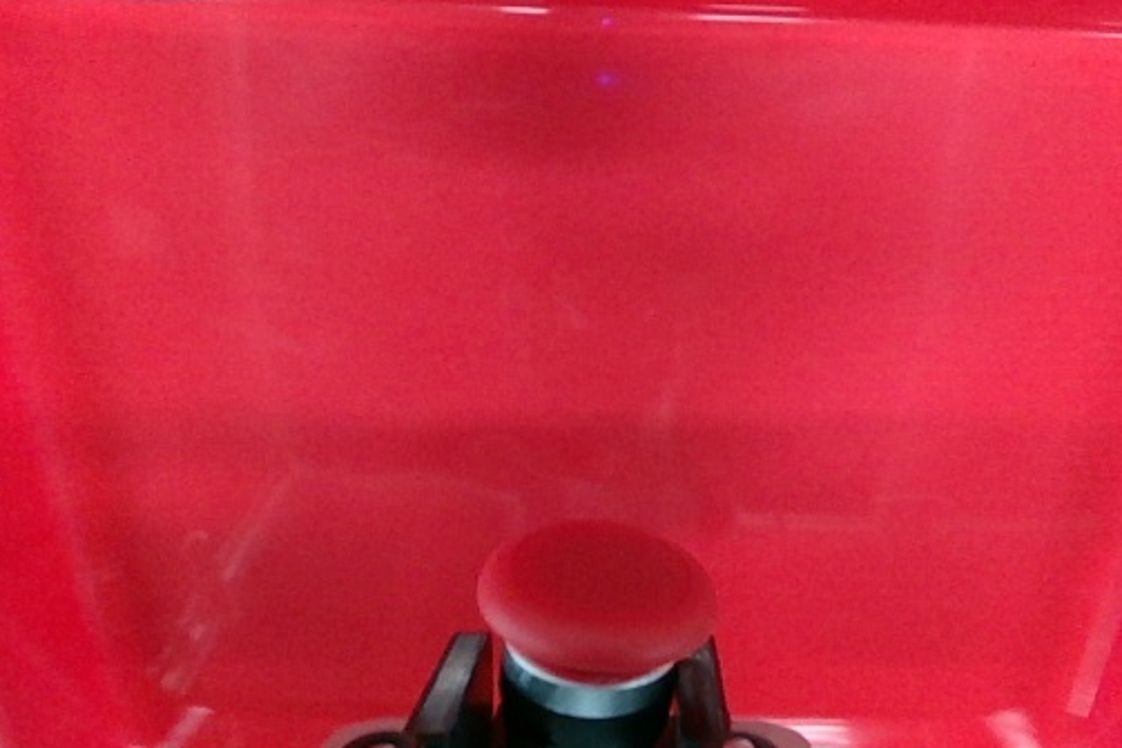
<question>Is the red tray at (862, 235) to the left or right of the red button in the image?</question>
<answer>Right.</answer>
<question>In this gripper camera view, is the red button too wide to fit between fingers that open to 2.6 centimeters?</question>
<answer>Yes.</answer>
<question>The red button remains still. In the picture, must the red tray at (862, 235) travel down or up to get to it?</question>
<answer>Down.</answer>
